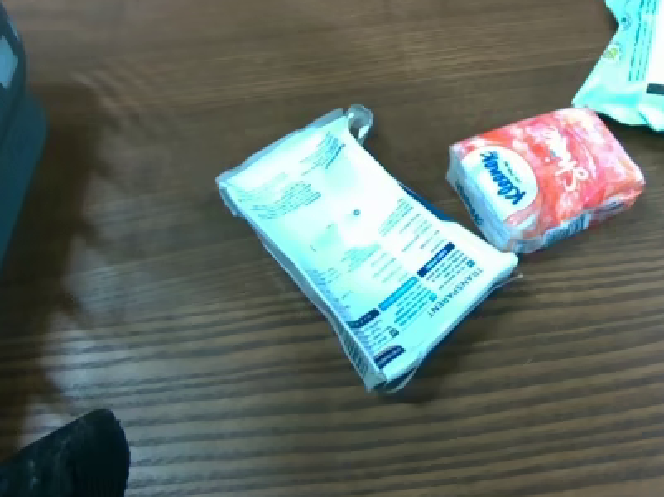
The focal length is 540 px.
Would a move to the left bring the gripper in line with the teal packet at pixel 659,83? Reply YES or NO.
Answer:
NO
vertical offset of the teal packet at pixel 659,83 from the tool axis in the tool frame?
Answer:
up: 28 millimetres
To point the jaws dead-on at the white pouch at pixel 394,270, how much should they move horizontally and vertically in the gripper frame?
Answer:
left: 4 millimetres; down: 29 millimetres
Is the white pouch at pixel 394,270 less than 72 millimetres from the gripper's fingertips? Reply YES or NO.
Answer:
NO
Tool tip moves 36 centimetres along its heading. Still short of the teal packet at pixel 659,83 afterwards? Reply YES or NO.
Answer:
NO
